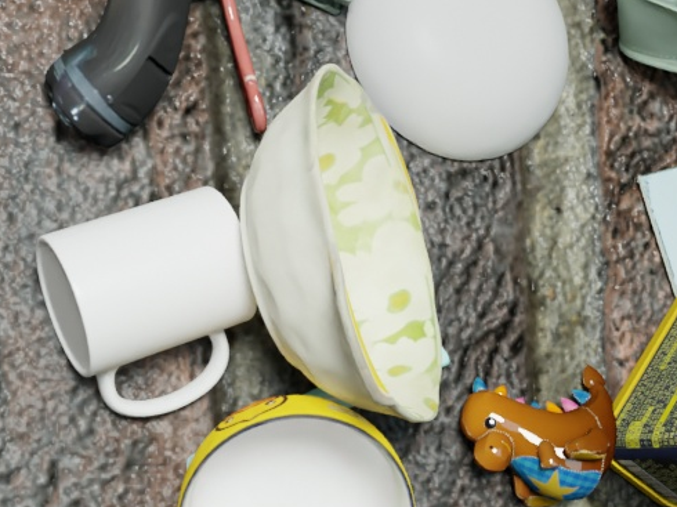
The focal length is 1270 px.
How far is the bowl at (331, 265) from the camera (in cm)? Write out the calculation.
Opposite edges: (331, 63), (407, 420)
True span ≈ 18.9 cm
Apparent span = √((407 - 331)² + (420 - 63)²) = 365 px
Distance = focal length × true span / apparent span = 1270 × 18.9 / 365 = 65.8 cm
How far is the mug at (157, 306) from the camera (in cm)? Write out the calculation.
Opposite edges: (57, 338), (249, 280)
True span ≈ 10.3 cm
Apparent span = √((249 - 57)² + (338 - 280)²) = 201 px
Distance = focal length × true span / apparent span = 1270 × 10.3 / 201 = 65.1 cm
